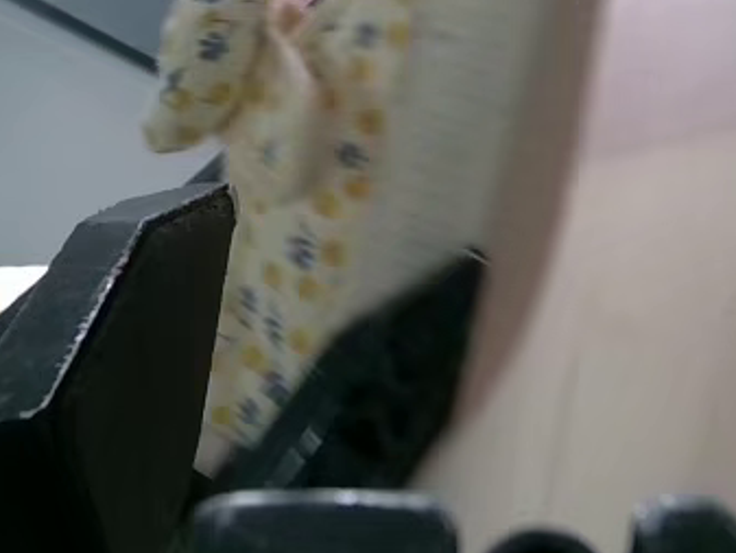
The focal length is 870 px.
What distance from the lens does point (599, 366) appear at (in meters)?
0.324

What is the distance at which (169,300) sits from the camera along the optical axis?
8.0 centimetres

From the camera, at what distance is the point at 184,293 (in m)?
0.084

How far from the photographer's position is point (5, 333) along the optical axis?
6.7 centimetres

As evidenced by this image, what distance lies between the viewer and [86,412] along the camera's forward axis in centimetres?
6.3

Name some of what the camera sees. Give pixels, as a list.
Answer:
- shoe (396, 71)

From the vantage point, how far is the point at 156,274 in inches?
3.00

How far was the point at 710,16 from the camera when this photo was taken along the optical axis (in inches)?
14.30

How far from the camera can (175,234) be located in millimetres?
83
